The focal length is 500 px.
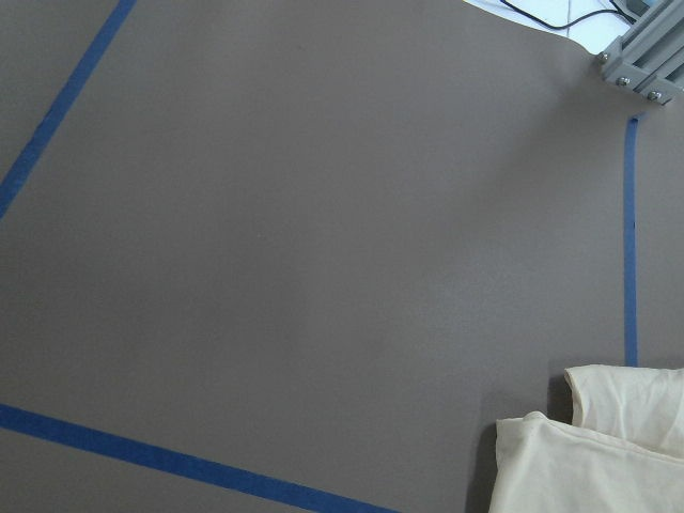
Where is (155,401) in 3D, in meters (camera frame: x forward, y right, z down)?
(0.250, -0.094, 0.071)

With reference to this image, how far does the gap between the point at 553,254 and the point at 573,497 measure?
15.4 cm

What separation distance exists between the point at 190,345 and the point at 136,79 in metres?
0.173

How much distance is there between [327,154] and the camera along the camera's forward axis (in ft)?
1.080

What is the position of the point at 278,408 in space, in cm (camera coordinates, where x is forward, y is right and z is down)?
(26.4, -3.4, 7.9)

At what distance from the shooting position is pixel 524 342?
0.317 m

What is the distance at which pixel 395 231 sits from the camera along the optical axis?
32.2 centimetres

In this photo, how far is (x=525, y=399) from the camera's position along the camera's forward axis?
0.994ft

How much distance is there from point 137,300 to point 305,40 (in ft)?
0.719

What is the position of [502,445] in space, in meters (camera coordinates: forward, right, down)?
(0.288, 0.093, 0.108)

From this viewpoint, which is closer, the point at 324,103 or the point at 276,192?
the point at 276,192

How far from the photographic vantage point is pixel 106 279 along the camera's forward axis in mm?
265

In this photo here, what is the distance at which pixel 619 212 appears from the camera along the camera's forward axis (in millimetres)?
378

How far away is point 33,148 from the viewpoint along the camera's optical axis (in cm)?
28.0

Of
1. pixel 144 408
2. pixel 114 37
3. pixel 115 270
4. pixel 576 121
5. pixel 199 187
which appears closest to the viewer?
pixel 144 408

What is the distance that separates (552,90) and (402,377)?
10.84 inches

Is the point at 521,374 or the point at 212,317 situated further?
the point at 521,374

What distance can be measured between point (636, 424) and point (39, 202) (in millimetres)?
380

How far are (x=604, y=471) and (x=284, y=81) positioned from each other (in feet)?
1.053

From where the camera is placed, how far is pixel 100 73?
30.8 cm

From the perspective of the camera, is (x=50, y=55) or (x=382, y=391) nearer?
(x=382, y=391)

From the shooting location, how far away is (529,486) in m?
0.283

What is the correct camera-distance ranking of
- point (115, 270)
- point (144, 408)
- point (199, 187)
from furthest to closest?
point (199, 187) → point (115, 270) → point (144, 408)
